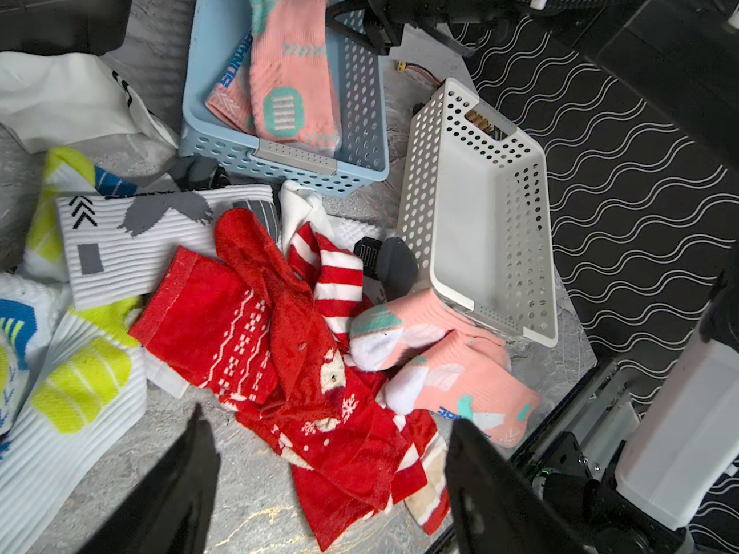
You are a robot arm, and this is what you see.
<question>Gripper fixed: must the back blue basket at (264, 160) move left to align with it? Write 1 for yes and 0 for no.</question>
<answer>0</answer>
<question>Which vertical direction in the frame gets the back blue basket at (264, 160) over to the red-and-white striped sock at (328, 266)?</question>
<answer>down</answer>
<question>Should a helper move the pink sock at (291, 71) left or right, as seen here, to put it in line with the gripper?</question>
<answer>right</answer>
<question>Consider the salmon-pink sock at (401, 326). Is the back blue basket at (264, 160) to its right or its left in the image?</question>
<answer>left</answer>
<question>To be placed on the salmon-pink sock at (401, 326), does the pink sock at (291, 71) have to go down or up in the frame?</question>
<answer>down</answer>
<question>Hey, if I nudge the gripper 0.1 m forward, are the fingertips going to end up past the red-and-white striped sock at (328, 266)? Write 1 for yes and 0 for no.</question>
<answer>0</answer>
